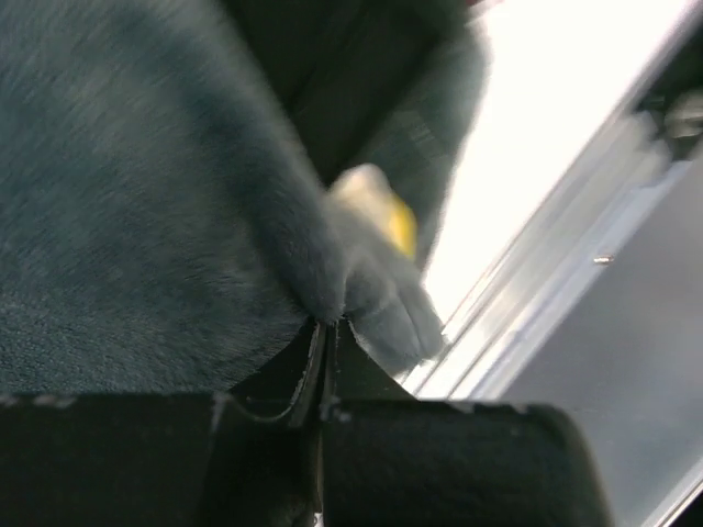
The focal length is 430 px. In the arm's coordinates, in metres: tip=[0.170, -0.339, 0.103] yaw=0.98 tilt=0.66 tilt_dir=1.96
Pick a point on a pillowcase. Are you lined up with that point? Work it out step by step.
Pillowcase: at (165, 220)
Going straight down, the gripper lands at: (277, 251)
Error right in the picture ≈ -0.050 m
Error up in the picture ≈ 0.031 m
Picture right, in the arm's axes = (cos(yaw), sin(yaw)) = (cos(0.98), sin(0.98)) = (0.557, 0.830)
Picture up, in the arm's axes = (-sin(yaw), cos(yaw)) = (-0.830, 0.557)
Move = error right * picture right + error up * picture up = -0.050 * (0.557, 0.830) + 0.031 * (-0.830, 0.557) = (-0.054, -0.024) m
Goal = tip + move = (0.170, -0.339) + (-0.054, -0.024) = (0.116, -0.363) m
Length of the move = sqrt((-0.054)^2 + (-0.024)^2) = 0.059 m
Lined up (within 0.02 m)? 0.059 >= 0.02, so no
